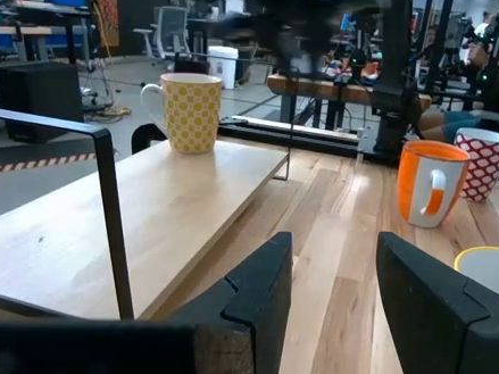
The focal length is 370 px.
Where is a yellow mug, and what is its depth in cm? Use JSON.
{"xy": [191, 91], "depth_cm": 50.5}
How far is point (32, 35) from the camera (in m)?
3.483
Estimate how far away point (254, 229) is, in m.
0.459
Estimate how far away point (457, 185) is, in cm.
46.5
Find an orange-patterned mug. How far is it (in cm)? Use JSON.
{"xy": [433, 160], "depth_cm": 45.2}
